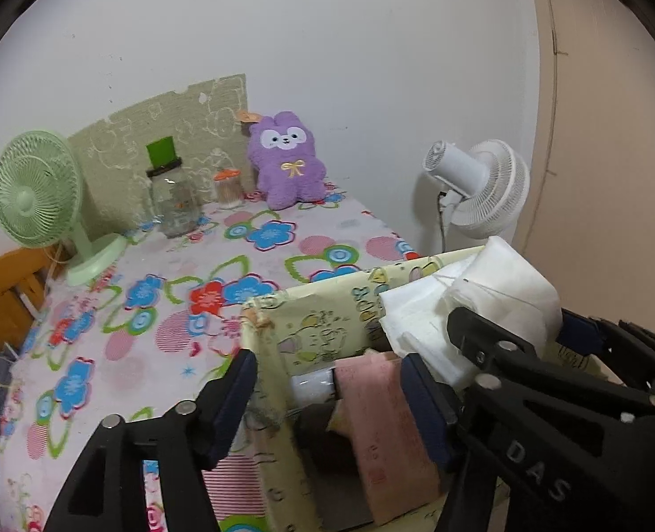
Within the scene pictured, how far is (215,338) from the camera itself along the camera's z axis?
0.26m

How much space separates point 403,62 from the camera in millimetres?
542

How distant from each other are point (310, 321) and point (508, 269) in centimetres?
12.3

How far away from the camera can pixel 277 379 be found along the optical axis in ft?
0.52

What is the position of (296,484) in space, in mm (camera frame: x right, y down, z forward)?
(-14, 101, 97)

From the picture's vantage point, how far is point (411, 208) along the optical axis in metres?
0.81

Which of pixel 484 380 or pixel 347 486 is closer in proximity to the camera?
pixel 484 380

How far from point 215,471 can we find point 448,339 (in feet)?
0.63

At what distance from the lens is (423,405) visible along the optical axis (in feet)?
0.26

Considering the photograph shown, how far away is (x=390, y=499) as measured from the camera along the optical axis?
94 millimetres

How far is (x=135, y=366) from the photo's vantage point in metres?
0.23

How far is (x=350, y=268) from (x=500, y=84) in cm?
89.6

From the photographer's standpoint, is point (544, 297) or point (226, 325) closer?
point (544, 297)

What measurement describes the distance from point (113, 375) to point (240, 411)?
0.853 feet

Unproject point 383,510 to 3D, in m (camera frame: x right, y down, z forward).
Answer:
(0.028, 0.120, 0.092)

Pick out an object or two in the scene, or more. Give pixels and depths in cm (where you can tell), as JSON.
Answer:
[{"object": "green desk fan", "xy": [35, 191]}, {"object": "folded pink cloth", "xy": [382, 418], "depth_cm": 11.9}, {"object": "yellow cartoon-print fabric box", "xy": [319, 311], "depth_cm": 17.2}, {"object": "purple plush bunny", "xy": [286, 160], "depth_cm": 48.2}, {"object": "floral-covered table", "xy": [146, 285], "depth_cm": 34.8}, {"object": "orange-lidded swab tub", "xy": [228, 189], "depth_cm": 51.3}]

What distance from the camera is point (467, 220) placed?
24.68 inches

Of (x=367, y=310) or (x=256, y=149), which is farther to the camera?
(x=256, y=149)
